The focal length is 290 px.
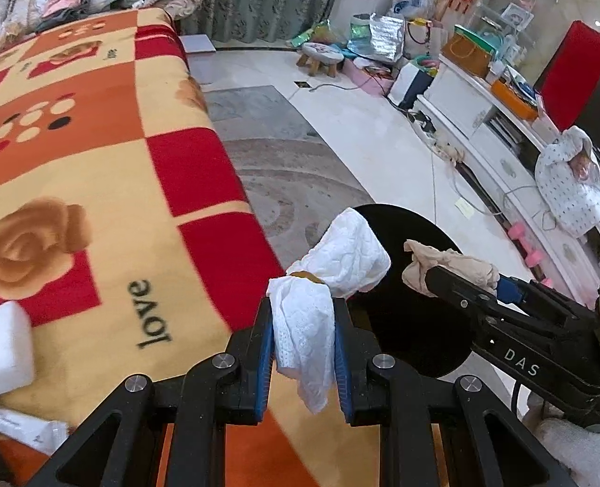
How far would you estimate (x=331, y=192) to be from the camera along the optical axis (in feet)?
3.325

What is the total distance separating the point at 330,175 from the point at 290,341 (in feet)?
3.339

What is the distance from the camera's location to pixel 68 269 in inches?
7.04

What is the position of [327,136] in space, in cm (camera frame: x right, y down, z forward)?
(12.0, -47.4, 121.9)

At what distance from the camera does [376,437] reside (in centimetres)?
17.3

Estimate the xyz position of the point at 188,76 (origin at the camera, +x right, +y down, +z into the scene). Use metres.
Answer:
(-0.176, -0.261, 0.378)

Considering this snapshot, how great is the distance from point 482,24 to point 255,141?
5.220 ft

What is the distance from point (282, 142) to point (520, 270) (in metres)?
1.255

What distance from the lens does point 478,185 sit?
4.381ft

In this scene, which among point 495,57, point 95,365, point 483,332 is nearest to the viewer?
point 483,332

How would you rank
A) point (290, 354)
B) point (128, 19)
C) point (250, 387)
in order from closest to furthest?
1. point (250, 387)
2. point (290, 354)
3. point (128, 19)

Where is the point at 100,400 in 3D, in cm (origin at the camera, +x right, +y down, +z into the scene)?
(-13.3, 10.5, 13.8)

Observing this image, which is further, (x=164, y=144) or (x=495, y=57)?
(x=495, y=57)

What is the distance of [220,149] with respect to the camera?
0.300 meters

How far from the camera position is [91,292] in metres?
0.176

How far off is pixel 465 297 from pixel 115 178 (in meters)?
0.305

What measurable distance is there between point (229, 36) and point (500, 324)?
7.302 ft

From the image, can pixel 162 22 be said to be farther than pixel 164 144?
Yes

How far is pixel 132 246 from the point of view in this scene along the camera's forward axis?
20.6 centimetres

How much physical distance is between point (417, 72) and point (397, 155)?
2.185 ft

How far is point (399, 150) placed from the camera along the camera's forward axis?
1325mm

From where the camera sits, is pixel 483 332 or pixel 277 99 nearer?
pixel 483 332

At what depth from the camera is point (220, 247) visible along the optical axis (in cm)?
22.6
